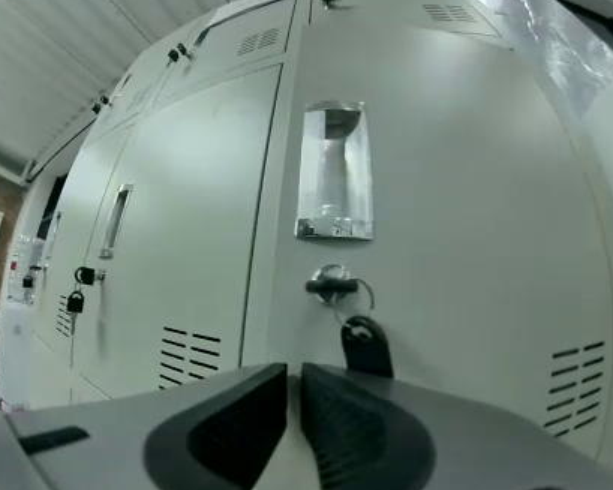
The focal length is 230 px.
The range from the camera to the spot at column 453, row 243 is 5.3 inches.
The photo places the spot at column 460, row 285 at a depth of 4.9 inches.
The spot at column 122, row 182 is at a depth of 10.5 inches.
